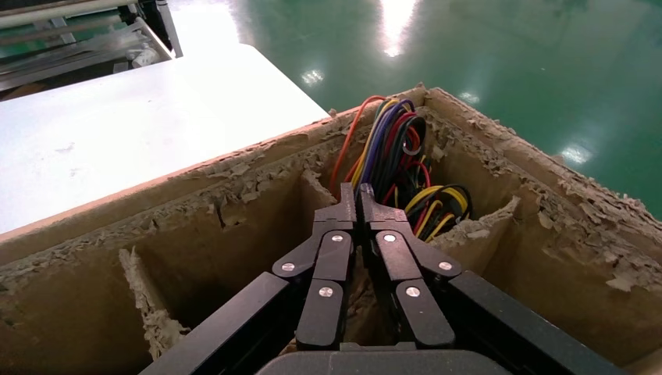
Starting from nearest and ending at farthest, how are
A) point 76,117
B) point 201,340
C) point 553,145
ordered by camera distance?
1. point 201,340
2. point 76,117
3. point 553,145

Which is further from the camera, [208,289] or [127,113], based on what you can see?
[127,113]

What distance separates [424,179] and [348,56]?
6.921 ft

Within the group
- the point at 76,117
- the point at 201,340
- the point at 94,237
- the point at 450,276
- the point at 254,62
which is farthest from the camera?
the point at 254,62

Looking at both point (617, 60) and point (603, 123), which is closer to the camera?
point (603, 123)

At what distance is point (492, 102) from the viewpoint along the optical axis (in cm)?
182.7

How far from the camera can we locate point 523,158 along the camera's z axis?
18.0 centimetres

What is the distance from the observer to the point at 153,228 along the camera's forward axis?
15.9 centimetres

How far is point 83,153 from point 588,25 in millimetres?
3238

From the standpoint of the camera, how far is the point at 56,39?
148.3cm

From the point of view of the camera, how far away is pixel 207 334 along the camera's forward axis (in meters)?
0.076

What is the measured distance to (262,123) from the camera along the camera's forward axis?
0.633 m

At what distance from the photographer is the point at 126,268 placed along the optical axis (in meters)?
0.147

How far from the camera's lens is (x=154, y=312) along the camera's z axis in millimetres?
137

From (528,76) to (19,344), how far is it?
2.396m

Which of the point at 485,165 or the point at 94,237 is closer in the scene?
the point at 94,237

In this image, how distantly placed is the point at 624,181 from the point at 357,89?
1.314 metres

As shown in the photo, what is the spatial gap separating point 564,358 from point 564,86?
2362 mm

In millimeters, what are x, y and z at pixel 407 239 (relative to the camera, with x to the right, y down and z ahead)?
(25, 17, 117)

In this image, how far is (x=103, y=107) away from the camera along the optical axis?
659 millimetres

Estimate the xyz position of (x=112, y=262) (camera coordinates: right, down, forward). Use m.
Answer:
(-0.102, 0.033, 0.156)

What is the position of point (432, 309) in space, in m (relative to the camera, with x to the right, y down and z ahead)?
(0.024, 0.029, 0.082)

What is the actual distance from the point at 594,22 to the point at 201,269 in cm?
337.4
